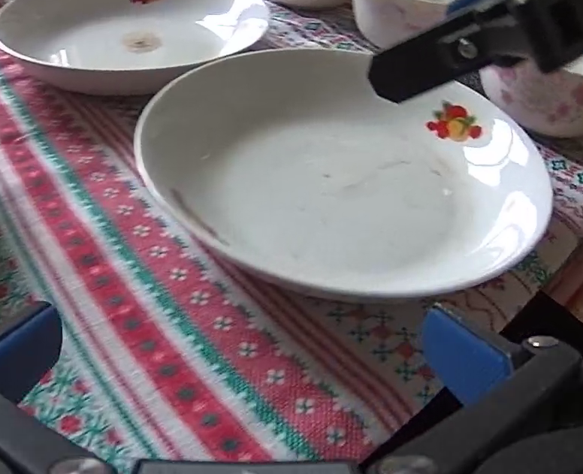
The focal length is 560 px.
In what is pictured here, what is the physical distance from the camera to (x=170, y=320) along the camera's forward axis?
0.643ft

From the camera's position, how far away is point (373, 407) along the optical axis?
0.576ft

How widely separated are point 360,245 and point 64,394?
12.9 centimetres

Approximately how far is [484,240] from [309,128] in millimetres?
110

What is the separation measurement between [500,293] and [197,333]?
0.399ft

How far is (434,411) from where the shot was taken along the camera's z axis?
0.624 feet

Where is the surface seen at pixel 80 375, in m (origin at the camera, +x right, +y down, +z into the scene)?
(-0.069, 0.047, 0.173)

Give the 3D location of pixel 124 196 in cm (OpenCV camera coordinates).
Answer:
(-7.5, -1.7, 24.3)

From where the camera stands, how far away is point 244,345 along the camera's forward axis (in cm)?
19.1

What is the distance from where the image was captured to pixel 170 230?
23.0 cm

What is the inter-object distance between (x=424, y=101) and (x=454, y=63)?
0.143 m

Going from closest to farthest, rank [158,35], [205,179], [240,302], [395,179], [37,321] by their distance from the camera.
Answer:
[37,321] < [240,302] < [205,179] < [395,179] < [158,35]

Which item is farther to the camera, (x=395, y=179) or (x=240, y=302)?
(x=395, y=179)

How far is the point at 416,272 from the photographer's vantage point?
0.718ft

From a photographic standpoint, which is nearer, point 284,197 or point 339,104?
point 284,197

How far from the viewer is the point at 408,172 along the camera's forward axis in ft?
0.875

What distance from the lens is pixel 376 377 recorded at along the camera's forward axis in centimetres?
18.4

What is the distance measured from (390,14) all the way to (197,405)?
0.283m

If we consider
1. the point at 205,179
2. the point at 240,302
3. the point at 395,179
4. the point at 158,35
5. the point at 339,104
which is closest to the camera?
the point at 240,302

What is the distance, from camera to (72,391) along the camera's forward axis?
0.551 feet

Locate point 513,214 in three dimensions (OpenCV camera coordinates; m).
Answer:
(0.097, -0.008, 0.231)

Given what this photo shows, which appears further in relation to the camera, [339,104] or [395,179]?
[339,104]

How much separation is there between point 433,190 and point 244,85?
0.359 ft
